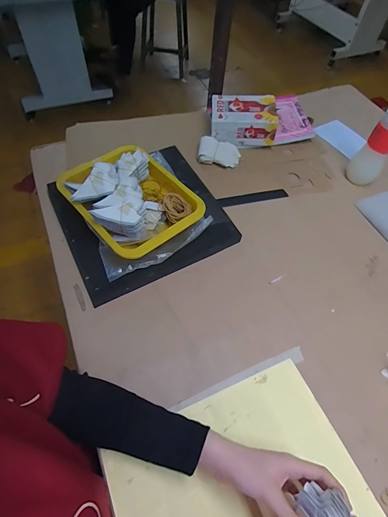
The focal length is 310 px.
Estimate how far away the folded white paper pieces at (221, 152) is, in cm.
73.9
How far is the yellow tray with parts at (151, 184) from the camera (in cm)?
59.2
